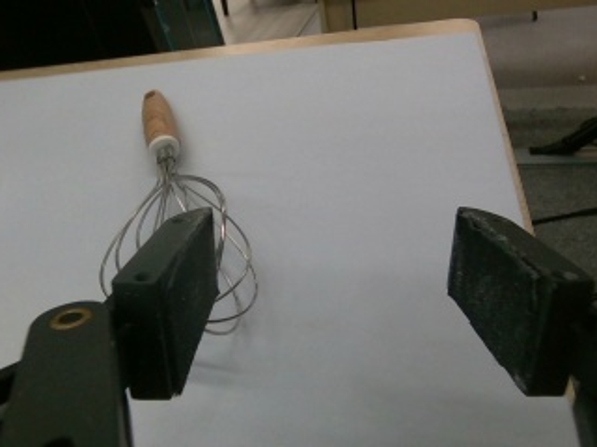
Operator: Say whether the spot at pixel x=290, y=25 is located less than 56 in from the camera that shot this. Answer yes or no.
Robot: No.
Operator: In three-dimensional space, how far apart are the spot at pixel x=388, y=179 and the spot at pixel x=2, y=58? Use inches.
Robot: About 64 in.
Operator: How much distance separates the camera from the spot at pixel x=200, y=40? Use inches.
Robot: 76 in from the camera.
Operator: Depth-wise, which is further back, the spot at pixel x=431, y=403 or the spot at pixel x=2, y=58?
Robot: The spot at pixel x=2, y=58, I'd say.
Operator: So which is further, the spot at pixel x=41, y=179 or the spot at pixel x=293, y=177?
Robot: The farther one is the spot at pixel x=41, y=179.
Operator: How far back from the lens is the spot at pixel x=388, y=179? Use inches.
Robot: Its depth is about 8 in.
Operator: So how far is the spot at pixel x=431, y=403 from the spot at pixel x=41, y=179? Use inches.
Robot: About 12 in.
